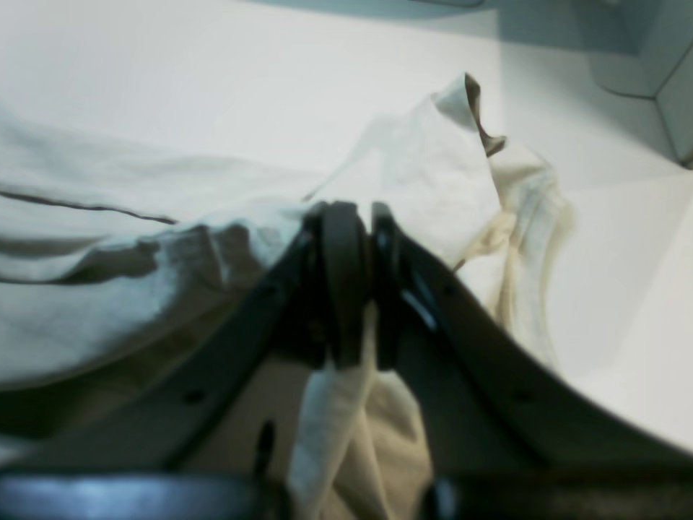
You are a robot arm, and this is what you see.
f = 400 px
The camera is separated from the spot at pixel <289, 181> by 340 millimetres.
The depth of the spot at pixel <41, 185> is 325 millimetres.
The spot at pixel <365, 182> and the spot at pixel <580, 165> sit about 211 millimetres from each other.
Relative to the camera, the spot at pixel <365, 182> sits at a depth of 314 millimetres.
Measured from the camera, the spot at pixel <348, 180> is 321 millimetres away.
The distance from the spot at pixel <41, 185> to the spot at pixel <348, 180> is 246 millimetres.
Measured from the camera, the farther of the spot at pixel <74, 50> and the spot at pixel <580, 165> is the spot at pixel <74, 50>.
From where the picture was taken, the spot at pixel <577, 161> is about 365 millimetres away.
